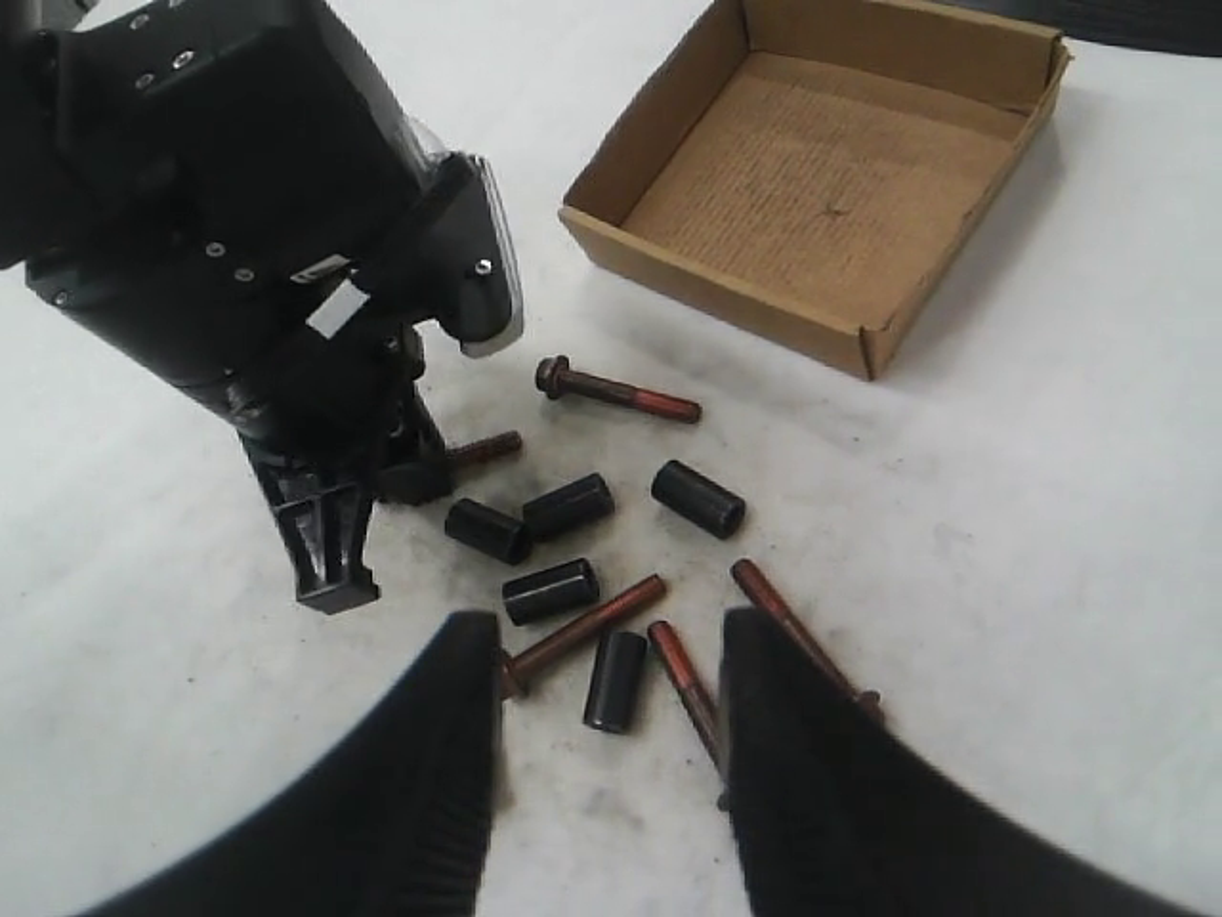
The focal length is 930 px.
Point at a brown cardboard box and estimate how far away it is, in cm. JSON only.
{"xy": [795, 180], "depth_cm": 42.8}
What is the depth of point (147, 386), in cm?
50.1
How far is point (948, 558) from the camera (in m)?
0.333
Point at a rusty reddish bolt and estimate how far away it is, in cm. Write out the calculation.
Position in the image: (749, 577)
Edges: (735, 564), (883, 719)
Apparent span = √((883 - 735)² + (719 - 564)²) = 214 px
Actual span ≈ 7.2 cm
Distance = focal length · actual span / apparent span = 930 · 7.2 / 214 = 31.3 cm
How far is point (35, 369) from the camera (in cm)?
53.7
